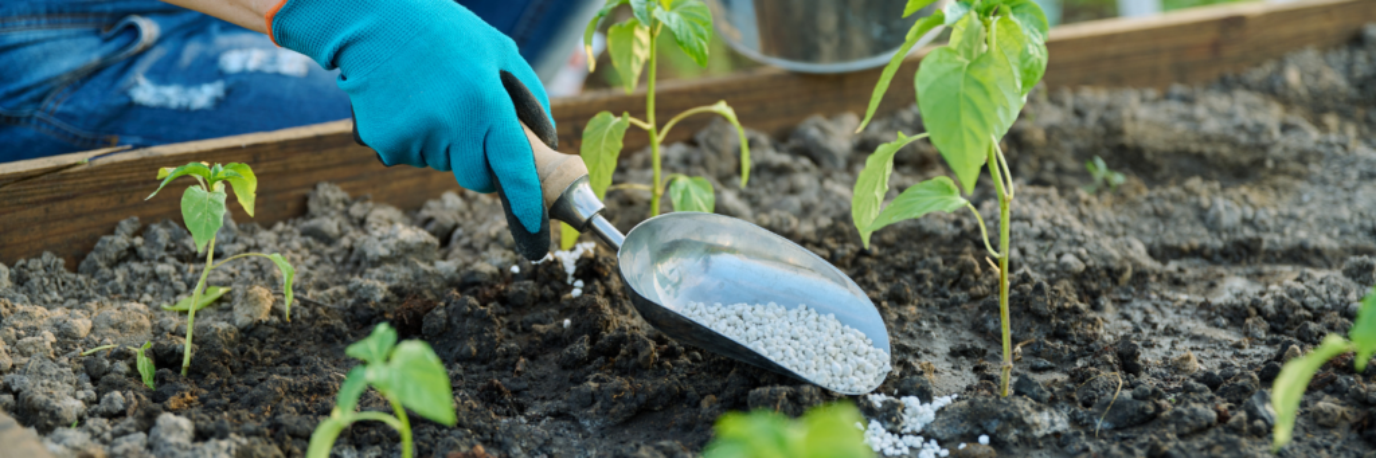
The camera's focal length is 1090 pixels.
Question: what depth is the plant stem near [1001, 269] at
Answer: 22.5 inches

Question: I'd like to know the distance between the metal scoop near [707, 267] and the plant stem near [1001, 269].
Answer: 7.8 inches

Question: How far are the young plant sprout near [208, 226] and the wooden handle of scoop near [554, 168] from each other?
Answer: 7.5 inches

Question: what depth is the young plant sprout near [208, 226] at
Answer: 23.2 inches

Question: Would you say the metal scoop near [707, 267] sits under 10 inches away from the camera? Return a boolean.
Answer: false

